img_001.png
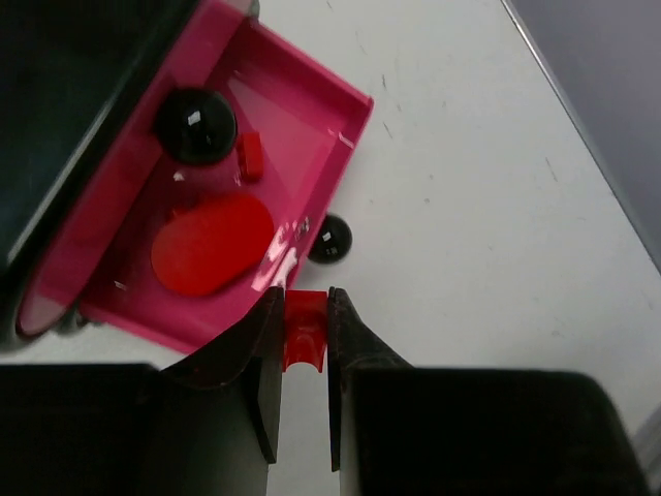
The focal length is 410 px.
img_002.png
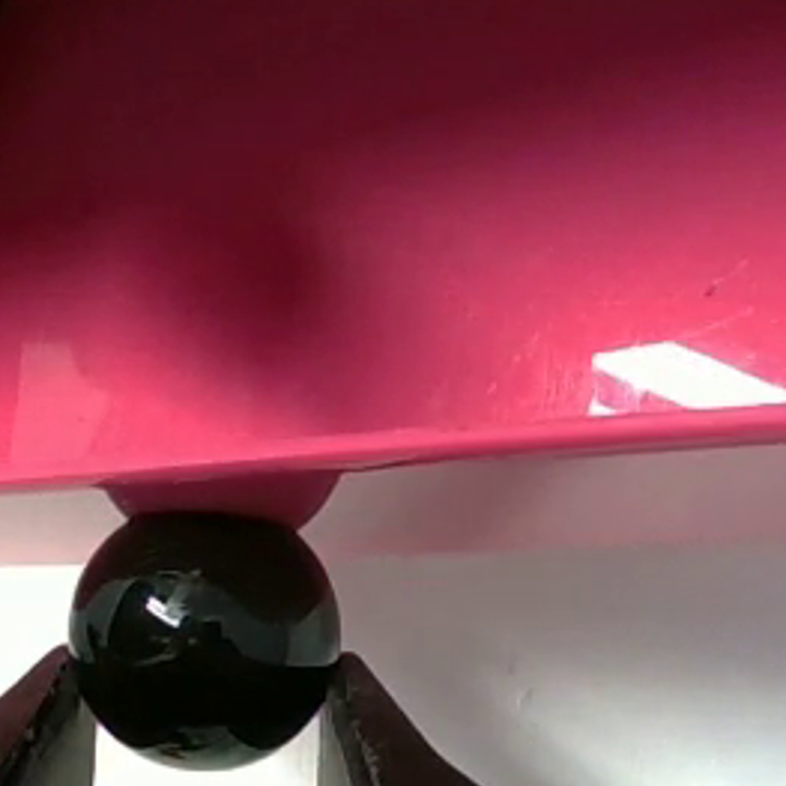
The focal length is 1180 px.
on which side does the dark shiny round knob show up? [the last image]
left
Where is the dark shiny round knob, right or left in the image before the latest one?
left
